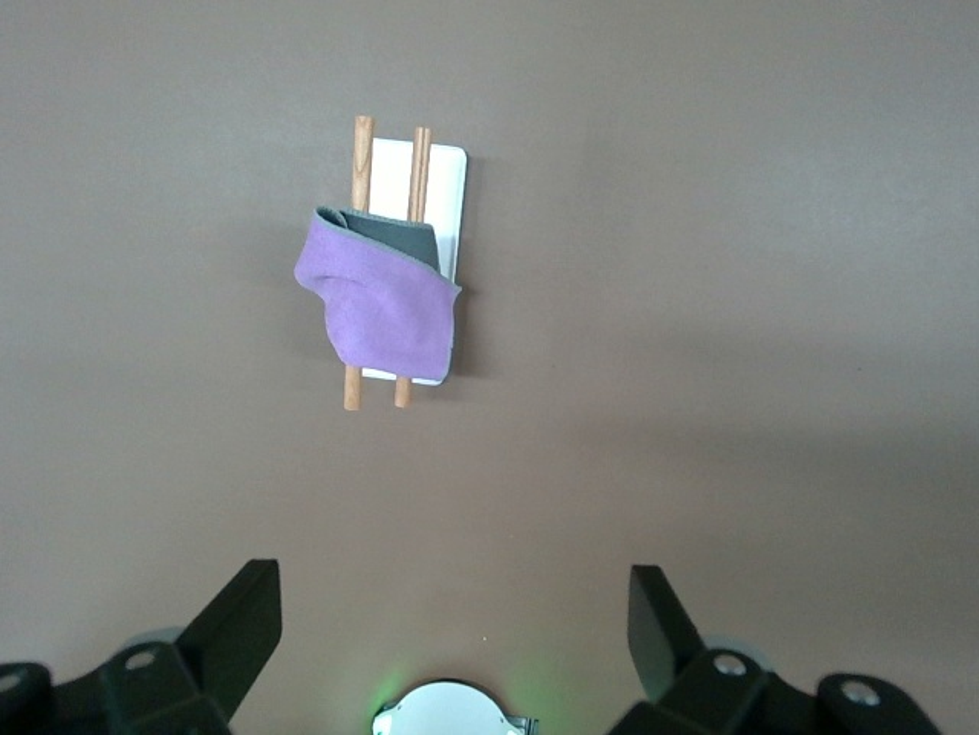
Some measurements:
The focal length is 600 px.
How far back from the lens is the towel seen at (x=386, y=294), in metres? 0.488m.
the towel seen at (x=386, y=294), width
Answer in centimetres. 13.6cm.
